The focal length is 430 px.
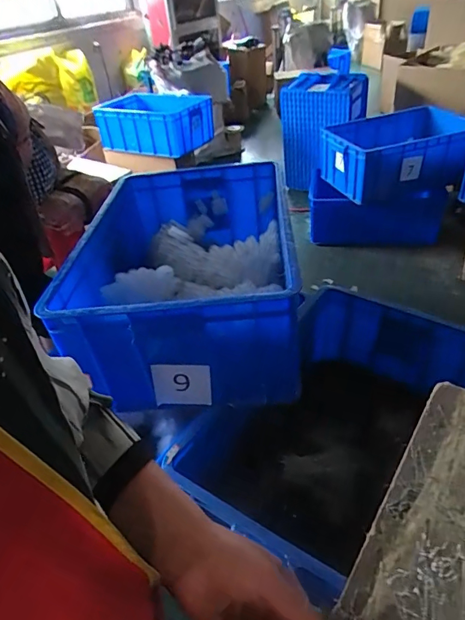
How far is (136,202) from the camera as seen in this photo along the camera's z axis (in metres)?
1.144

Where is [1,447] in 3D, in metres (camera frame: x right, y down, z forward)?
(-0.096, 0.058, 0.179)

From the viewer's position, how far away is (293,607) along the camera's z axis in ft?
1.039

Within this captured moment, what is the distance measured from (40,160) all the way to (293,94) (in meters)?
1.436

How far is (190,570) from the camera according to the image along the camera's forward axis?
0.322m

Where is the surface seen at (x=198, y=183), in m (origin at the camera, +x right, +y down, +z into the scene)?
(-0.087, -0.329, 1.115)

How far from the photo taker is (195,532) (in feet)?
1.091

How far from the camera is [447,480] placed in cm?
42.6

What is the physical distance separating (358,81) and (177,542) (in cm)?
265.2

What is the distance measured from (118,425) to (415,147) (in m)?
1.885

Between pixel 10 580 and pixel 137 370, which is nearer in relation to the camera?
pixel 10 580

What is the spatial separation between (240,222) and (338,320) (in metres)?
0.350

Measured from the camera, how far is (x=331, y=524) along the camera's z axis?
2.403ft

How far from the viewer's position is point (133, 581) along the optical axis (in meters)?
0.236

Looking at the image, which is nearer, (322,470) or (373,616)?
(373,616)

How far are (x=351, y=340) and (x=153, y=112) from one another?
192.0 centimetres

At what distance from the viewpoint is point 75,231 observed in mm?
1635

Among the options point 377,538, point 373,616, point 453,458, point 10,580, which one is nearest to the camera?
point 10,580

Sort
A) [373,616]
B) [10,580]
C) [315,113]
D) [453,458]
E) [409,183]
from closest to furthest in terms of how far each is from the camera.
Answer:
[10,580] < [373,616] < [453,458] < [409,183] < [315,113]

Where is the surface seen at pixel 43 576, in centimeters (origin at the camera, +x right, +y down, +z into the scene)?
(-8.0, 11.3, 18.2)

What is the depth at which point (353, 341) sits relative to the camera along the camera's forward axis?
1.000m

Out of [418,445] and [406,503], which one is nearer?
[406,503]
